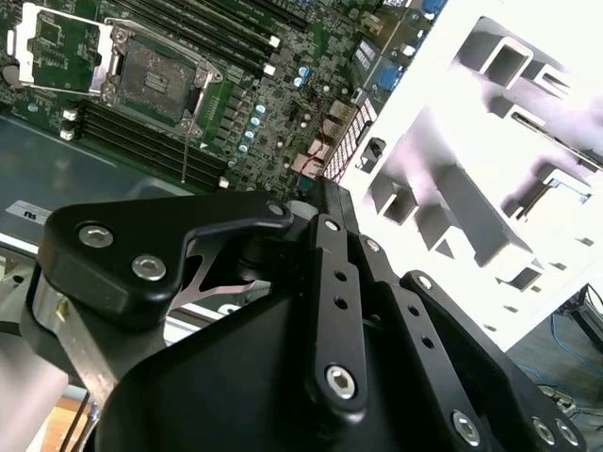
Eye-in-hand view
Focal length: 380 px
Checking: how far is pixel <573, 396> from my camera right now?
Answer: 183.8 cm
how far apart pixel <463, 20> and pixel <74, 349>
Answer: 18.6 cm
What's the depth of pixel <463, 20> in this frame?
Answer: 16.2 cm
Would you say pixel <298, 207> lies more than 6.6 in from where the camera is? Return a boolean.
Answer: false
